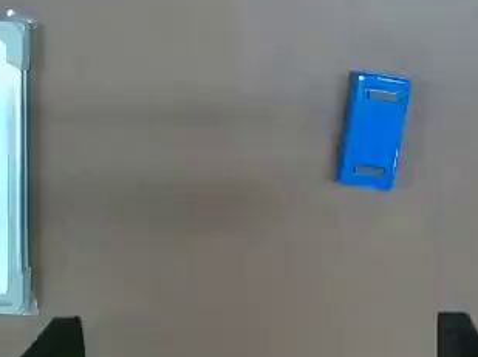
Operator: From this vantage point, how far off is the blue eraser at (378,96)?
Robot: The z-distance from the camera to the blue eraser at (378,96) is 55.6 cm.
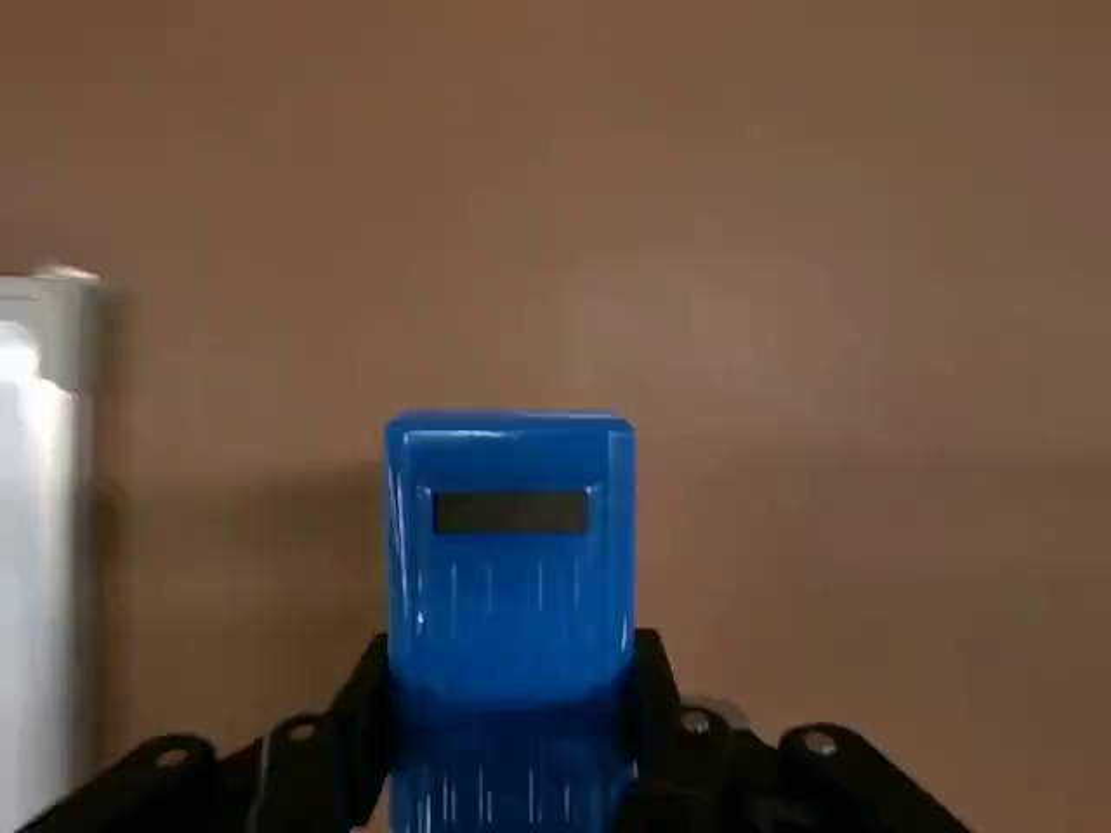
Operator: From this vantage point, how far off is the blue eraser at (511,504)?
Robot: The z-distance from the camera to the blue eraser at (511,504) is 12.8 cm.
